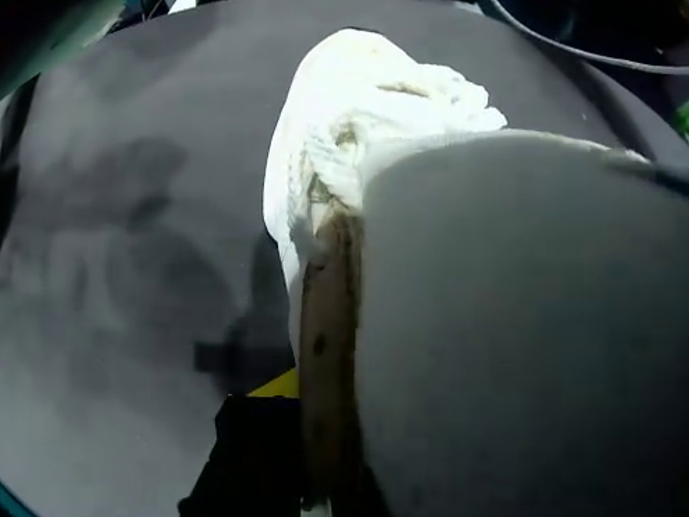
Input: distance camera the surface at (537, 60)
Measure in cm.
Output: ~21 centimeters
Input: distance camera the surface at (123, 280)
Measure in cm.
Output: ~15 centimeters
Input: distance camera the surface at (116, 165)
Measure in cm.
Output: ~16 centimeters
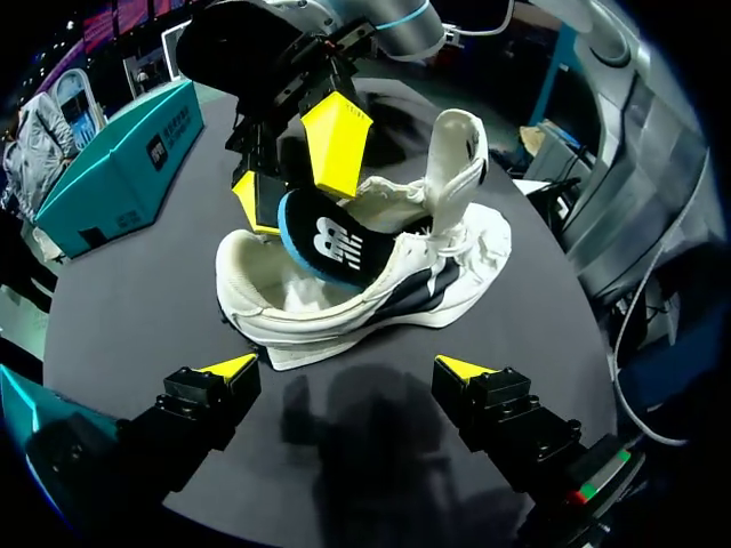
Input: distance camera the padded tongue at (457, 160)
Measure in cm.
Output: ~14 centimeters
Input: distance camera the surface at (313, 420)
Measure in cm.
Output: ~17 centimeters
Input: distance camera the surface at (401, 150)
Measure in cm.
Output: ~38 centimeters
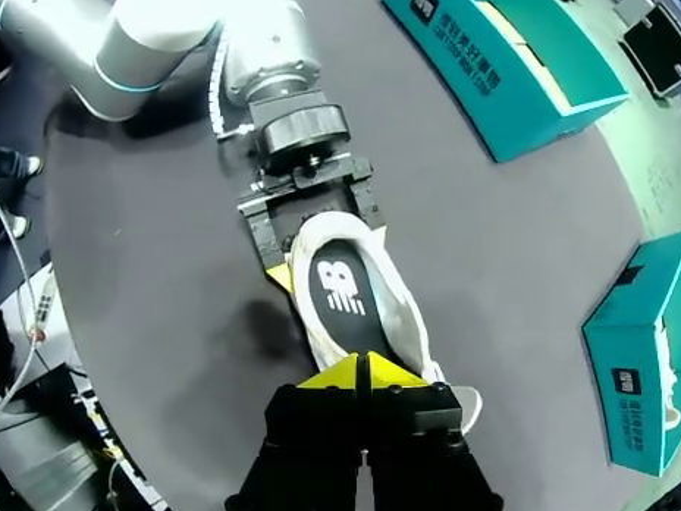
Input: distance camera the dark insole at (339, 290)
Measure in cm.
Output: ~29 centimeters
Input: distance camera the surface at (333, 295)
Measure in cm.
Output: ~29 centimeters
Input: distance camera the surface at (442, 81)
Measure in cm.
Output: ~40 centimeters
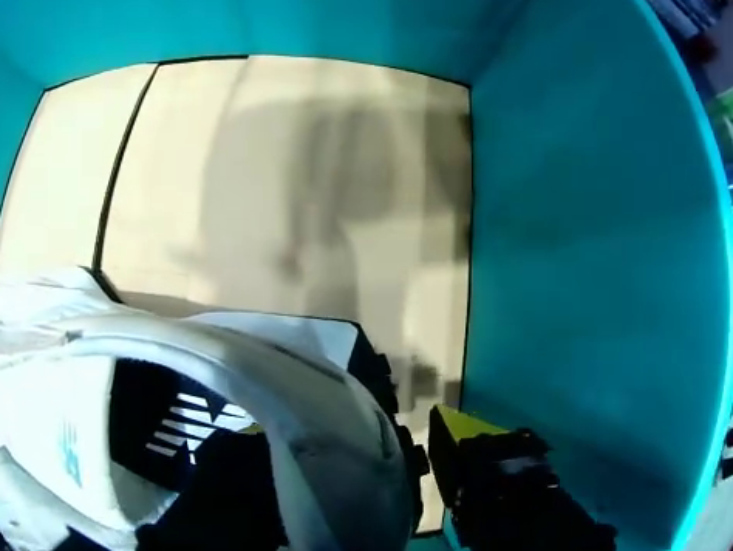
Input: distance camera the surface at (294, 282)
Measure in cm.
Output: ~15 centimeters
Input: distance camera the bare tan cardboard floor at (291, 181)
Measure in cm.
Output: ~16 centimeters
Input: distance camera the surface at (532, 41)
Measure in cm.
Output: ~10 centimeters
